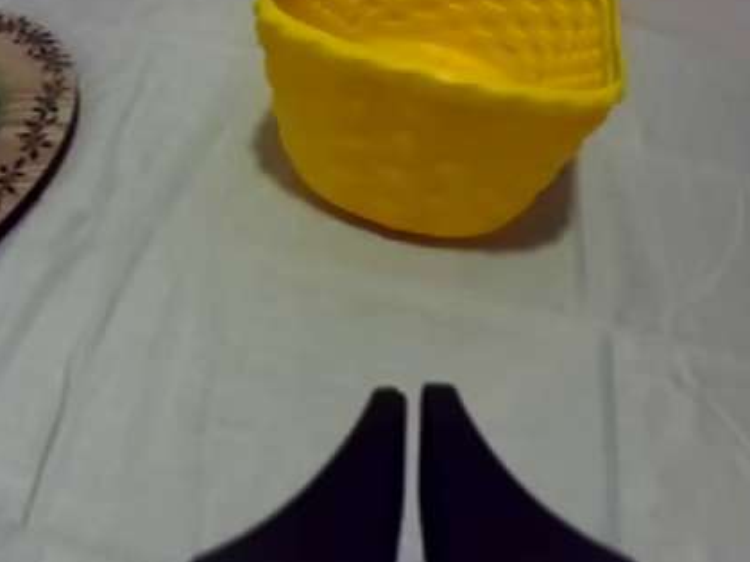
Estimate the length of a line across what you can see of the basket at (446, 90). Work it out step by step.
Actual size: about 16.5 cm
Edges: (272, 92), (622, 92)
Apparent size = 622 - 272 = 350 px
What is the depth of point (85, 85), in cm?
39.4
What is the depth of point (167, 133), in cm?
37.9
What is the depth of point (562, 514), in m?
0.279
